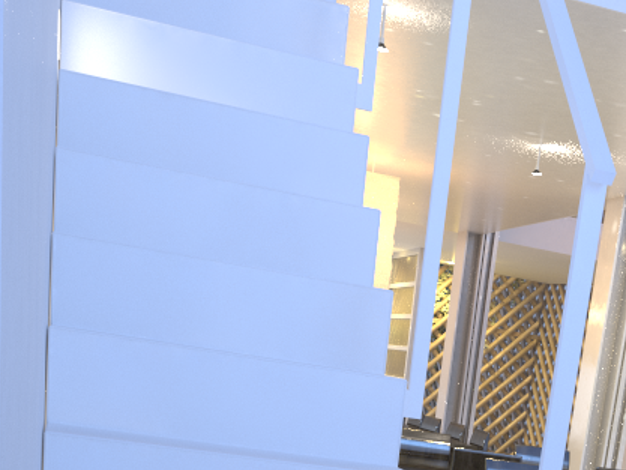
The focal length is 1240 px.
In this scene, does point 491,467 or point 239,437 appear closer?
point 239,437

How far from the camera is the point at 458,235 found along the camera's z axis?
646cm

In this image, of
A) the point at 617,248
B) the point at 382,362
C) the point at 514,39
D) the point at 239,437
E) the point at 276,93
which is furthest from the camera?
the point at 617,248

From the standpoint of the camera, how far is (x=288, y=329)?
1.50m

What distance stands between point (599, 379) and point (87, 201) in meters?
3.23

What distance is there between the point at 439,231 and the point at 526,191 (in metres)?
3.43

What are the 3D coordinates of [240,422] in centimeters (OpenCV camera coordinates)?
(-8, 18, 138)

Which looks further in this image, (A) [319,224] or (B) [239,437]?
(A) [319,224]

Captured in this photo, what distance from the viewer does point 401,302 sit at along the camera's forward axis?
7.87 m

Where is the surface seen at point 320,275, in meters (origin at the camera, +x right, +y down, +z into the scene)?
(0.01, 0.04, 1.63)

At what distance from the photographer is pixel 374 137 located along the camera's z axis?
430 centimetres

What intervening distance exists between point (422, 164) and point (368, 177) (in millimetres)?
217

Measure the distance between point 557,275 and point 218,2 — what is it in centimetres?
605

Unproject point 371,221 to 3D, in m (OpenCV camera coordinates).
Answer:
(0.07, -0.02, 1.64)

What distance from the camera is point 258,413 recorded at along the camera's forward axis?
1382 millimetres

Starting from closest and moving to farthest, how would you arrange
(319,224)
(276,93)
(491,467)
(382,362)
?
1. (382,362)
2. (319,224)
3. (276,93)
4. (491,467)

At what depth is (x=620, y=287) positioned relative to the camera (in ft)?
15.0

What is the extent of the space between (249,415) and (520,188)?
3499 millimetres

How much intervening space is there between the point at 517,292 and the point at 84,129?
6.99 metres

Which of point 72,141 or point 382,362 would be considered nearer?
point 382,362

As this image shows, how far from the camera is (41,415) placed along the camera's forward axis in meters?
1.20

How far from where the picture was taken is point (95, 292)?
1.47 meters

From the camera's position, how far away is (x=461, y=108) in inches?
143
